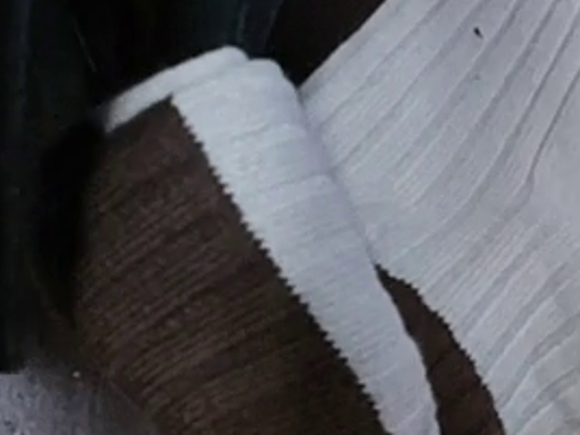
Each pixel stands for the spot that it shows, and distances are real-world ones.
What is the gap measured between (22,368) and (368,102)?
0.237 feet

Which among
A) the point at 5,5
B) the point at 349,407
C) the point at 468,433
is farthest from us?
the point at 468,433

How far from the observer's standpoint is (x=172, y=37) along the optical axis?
0.297 ft

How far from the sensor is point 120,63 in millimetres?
111

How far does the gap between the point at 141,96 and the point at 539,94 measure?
77 mm

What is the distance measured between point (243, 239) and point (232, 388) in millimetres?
16

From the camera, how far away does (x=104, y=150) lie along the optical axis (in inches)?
3.21

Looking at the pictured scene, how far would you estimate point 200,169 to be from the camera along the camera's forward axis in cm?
7.9

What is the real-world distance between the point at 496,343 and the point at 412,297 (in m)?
0.016

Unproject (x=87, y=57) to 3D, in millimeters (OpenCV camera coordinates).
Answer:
(-31, -24, 107)

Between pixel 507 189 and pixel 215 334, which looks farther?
pixel 507 189

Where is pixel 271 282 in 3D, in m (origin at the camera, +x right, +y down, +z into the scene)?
(-0.002, 0.007, 0.078)

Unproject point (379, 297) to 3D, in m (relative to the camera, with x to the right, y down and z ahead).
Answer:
(0.010, 0.009, 0.084)

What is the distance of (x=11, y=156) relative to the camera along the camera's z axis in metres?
0.064

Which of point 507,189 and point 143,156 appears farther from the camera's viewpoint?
point 507,189

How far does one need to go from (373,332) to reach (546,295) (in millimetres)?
49

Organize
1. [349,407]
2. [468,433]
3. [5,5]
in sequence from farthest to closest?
[468,433]
[349,407]
[5,5]

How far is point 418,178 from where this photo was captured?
121 millimetres

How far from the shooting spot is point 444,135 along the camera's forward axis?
0.406 feet

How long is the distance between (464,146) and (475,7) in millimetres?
28

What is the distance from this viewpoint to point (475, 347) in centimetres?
11.4

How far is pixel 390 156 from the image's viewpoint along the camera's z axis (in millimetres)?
122

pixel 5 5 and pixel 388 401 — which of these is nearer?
pixel 5 5
